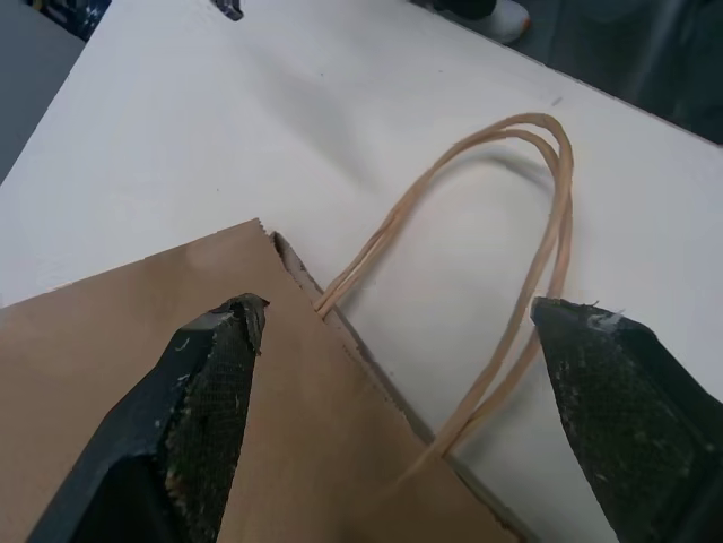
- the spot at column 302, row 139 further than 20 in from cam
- no
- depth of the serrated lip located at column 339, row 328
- around 6.9 in
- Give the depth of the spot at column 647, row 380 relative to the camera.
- around 2.6 in
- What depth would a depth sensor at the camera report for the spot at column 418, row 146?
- around 7.3 in
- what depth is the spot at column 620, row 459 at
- around 2.8 in
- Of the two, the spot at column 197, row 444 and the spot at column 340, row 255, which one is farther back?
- the spot at column 340, row 255
